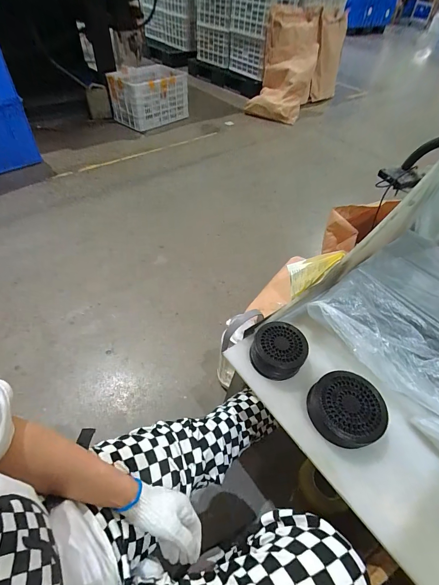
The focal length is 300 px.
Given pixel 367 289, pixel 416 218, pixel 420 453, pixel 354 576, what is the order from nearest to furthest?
pixel 354 576
pixel 420 453
pixel 367 289
pixel 416 218

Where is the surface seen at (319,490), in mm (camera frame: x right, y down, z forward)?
(262, 516, 774)

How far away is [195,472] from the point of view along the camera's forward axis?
55.3 cm

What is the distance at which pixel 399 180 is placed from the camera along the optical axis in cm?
69.8

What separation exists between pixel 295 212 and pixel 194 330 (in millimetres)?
862

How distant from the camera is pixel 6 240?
1.377m

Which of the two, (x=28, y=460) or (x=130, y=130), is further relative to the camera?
(x=130, y=130)

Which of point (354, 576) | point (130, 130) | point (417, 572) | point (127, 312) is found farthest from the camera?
point (130, 130)

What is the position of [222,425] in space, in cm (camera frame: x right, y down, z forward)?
(0.7, 27.6, 61.8)

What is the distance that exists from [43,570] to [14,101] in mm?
2053

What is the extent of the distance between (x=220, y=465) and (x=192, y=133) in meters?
2.122

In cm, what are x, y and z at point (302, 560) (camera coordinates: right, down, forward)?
(10.1, 32.9, 36.4)

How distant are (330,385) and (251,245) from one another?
3.348ft

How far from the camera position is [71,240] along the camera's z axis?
140.3 cm

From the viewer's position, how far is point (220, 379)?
3.145ft

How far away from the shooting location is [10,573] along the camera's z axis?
20.3 cm

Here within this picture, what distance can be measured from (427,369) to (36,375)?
3.461ft

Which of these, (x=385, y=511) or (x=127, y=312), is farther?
(x=127, y=312)

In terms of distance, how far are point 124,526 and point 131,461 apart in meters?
0.089

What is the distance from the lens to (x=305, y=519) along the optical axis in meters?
0.436

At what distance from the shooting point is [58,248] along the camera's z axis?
1.362 meters

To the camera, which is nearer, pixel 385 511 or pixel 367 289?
pixel 385 511

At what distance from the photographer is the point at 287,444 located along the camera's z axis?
0.855m
